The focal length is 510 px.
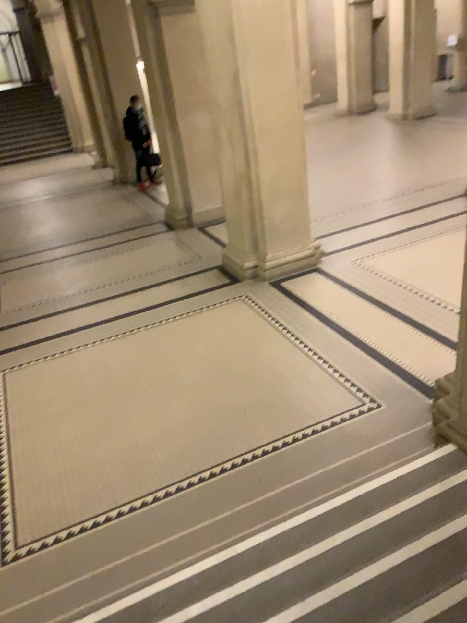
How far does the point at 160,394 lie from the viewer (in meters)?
4.38

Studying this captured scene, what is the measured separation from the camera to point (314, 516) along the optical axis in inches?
110

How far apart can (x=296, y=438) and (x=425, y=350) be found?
150cm

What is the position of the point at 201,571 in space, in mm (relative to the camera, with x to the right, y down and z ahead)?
(-156, 1369, 2639)

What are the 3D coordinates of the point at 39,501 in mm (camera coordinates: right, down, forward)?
(-1280, 1300, 3406)

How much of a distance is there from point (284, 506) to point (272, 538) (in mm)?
362

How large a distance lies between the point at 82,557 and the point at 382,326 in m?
3.15

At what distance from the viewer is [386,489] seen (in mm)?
2891

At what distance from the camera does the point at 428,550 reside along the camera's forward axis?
2.22 meters

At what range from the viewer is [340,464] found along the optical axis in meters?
3.39

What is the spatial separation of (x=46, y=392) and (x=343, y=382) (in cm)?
260

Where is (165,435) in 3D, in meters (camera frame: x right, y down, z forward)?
(-0.50, 0.99, 3.88)

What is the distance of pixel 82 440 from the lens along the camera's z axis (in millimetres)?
3918

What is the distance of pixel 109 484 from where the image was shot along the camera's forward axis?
3479 mm

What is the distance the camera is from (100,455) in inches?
148

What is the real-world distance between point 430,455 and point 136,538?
1.88 meters

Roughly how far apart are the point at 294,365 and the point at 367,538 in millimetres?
2109

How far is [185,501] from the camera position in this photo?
10.8 ft
